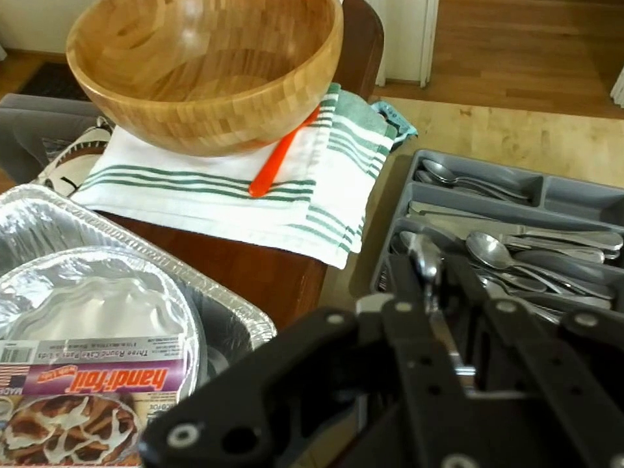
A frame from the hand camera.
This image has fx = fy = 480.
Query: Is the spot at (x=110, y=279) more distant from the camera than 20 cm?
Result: Yep.
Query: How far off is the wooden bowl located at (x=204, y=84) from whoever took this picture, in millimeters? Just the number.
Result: 611
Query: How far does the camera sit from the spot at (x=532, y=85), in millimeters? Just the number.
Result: 2088
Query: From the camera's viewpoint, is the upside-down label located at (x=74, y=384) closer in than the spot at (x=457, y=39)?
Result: Yep.
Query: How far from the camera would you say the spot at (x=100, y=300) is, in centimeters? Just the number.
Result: 43.7
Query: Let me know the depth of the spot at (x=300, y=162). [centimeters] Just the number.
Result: 53.4
